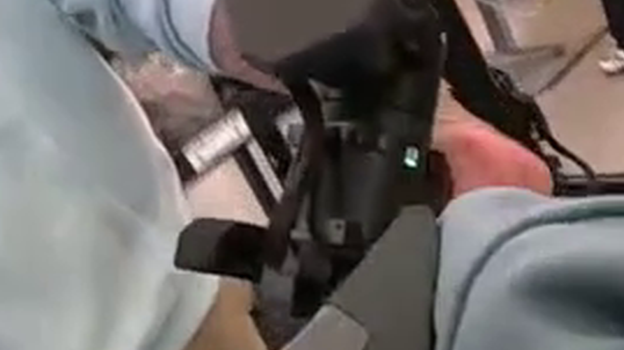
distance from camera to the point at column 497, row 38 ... 420.3 cm.
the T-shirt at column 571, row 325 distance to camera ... 6.8 cm.
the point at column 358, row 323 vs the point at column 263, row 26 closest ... The point at column 358, row 323.
